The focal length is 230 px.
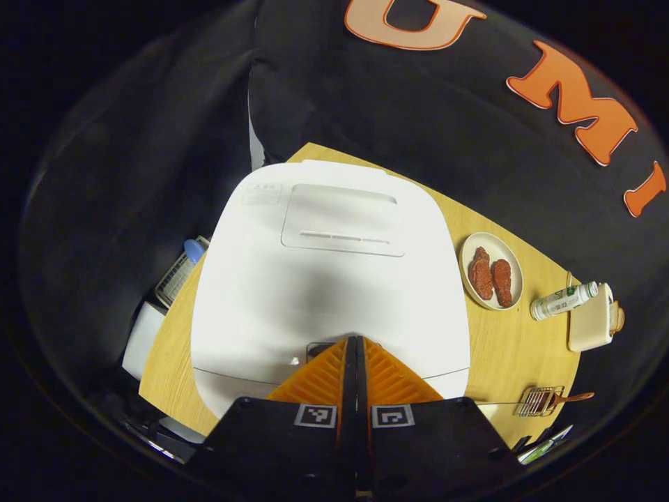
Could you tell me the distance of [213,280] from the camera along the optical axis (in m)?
0.160

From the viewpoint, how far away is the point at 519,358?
1.112 ft

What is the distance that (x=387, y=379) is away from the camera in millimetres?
97

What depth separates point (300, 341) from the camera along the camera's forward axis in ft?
0.486

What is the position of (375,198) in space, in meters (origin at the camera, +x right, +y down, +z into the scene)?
(0.043, -0.063, 0.226)

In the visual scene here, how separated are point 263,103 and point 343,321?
792 millimetres

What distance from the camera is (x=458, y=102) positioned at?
30.4cm

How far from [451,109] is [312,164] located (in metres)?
0.356

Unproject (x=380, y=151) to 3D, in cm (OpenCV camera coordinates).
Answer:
(11.4, -29.1, 51.3)

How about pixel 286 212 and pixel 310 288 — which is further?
pixel 286 212

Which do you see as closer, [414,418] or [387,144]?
[414,418]

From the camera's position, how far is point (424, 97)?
0.331 m

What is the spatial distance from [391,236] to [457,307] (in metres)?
0.099

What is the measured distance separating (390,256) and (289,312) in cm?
10.2

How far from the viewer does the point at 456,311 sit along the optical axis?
0.569ft

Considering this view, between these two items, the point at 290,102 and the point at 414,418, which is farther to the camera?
the point at 290,102

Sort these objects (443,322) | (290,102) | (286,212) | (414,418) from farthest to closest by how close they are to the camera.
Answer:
1. (290,102)
2. (286,212)
3. (443,322)
4. (414,418)

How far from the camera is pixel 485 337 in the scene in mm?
358

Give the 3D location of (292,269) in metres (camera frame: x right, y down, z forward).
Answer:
(-0.034, 0.017, 0.176)

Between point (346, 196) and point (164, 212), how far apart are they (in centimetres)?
71.5

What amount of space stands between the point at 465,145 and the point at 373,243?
417 millimetres

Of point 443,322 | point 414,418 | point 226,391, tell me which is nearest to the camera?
point 414,418

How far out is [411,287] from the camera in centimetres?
18.1
